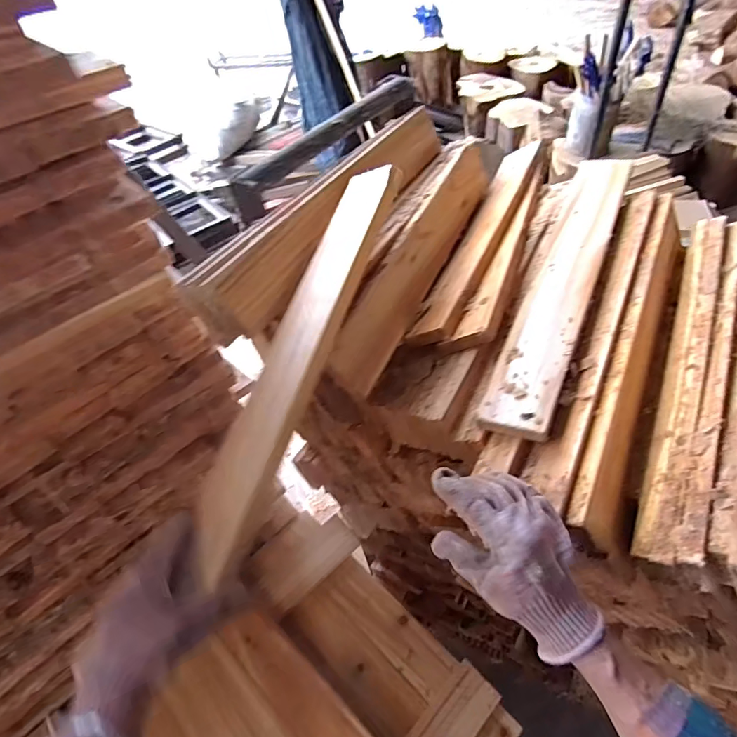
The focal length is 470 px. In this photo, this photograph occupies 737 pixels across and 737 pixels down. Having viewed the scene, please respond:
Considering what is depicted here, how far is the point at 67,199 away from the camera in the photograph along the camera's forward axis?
0.499 meters

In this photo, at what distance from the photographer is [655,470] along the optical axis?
0.454 meters

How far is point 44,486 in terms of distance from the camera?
58.2 cm

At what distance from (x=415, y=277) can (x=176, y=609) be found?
18.38 inches

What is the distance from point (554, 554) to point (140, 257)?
521 millimetres

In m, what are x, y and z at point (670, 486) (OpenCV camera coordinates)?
(0.303, 0.117, 0.434)

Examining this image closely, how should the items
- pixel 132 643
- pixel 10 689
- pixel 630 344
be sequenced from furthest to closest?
pixel 10 689, pixel 630 344, pixel 132 643

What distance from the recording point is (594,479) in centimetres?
41.9

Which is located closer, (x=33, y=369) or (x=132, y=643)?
(x=132, y=643)

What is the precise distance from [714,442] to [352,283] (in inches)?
16.17

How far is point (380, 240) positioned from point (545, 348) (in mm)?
273

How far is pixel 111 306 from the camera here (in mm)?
553

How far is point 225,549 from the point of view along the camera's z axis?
394 millimetres

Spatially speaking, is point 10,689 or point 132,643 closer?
point 132,643

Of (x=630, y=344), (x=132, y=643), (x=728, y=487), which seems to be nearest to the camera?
(x=132, y=643)

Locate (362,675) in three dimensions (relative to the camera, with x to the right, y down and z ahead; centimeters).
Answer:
(-0.7, 48.4, 71.5)

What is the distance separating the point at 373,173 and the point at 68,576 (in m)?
0.654

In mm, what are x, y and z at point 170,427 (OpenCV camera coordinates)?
(-261, 81, 662)

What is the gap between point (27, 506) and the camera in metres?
0.583

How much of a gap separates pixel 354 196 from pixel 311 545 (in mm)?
597

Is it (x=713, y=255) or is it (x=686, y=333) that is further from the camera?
(x=713, y=255)

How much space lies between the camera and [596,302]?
1.832ft

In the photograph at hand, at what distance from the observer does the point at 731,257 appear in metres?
0.589
